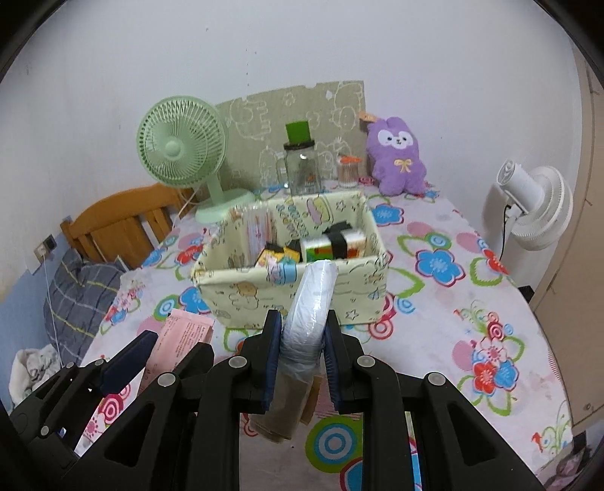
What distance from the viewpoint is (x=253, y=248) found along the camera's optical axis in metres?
0.313

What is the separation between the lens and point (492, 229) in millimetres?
664

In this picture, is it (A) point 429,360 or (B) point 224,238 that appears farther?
(B) point 224,238

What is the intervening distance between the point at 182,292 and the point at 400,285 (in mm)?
333

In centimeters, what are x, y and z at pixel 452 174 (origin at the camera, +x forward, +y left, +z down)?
(57.4, -47.2, -26.2)

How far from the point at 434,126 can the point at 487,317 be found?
0.550m

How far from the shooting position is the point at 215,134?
39.3cm

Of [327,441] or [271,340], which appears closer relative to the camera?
[271,340]

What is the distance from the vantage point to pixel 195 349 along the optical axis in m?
0.107

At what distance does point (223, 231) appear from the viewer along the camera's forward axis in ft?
0.955

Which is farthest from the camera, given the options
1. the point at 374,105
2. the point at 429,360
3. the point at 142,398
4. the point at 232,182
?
the point at 232,182

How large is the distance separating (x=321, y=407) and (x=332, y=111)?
2.045 feet

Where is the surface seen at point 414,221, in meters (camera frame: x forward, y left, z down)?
(0.396, -0.214, -0.070)

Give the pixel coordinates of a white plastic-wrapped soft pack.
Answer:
(309, 302)

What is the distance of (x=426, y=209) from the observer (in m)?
0.428

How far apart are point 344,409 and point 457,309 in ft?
0.811

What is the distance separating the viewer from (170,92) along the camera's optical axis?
0.471m

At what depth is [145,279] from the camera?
0.395 metres
